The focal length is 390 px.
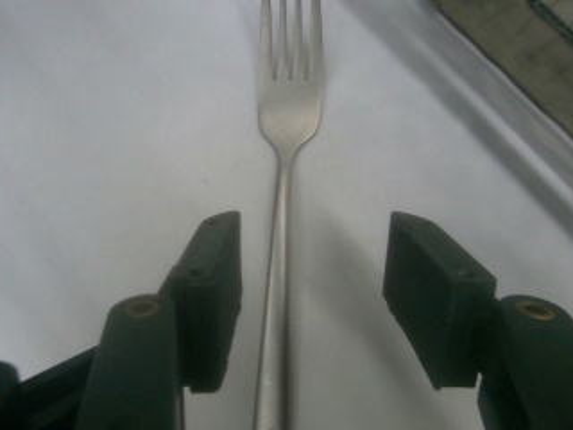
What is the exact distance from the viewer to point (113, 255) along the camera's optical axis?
5.62 inches

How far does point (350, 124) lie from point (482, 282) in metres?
0.087

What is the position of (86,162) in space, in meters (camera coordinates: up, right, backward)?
(0.021, -0.078, -0.149)

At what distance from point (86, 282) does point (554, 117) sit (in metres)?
0.175

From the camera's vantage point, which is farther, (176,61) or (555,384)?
(176,61)

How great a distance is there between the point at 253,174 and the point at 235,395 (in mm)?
77

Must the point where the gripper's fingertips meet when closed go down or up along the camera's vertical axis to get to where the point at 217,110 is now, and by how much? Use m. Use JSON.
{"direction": "up", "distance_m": 0.047}

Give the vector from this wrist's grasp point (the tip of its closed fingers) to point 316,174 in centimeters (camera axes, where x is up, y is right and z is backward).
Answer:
(2.1, 0.4, -2.8)

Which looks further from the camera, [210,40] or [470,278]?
[210,40]

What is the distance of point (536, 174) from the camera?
0.134 metres

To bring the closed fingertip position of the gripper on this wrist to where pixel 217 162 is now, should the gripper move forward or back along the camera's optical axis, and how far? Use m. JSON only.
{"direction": "forward", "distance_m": 0.032}

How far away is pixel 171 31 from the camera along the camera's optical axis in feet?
0.509

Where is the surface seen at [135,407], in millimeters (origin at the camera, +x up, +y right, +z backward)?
(-23, -18, -47)

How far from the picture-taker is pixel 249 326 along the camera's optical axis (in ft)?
0.441

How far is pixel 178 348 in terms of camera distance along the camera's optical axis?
6.0 cm

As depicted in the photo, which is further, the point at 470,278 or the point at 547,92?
the point at 547,92

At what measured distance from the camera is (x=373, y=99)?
0.143 metres

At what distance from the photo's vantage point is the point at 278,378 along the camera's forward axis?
131 mm

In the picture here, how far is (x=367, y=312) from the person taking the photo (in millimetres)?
132

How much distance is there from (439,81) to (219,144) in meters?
0.084

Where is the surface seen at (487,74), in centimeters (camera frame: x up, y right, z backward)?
(5.1, 7.3, -14.1)

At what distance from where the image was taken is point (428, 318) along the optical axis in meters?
0.078

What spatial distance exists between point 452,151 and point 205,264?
0.102 m

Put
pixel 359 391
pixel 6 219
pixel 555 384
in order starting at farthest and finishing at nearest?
pixel 6 219 → pixel 359 391 → pixel 555 384

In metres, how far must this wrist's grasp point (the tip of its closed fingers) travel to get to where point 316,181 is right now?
0.034

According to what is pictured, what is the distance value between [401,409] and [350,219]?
6.4cm

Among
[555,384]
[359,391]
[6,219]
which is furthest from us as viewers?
[6,219]
